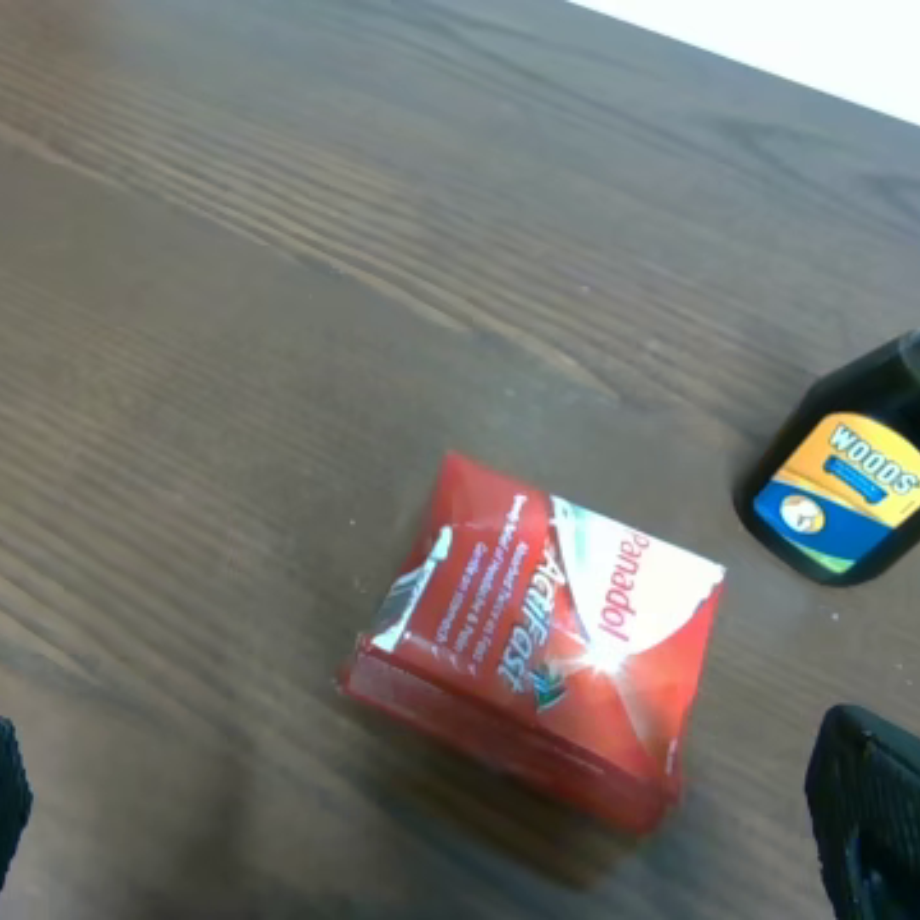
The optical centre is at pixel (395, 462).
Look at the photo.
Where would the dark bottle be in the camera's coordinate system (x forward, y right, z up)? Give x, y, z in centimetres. (23.5, 13.4, -0.2)
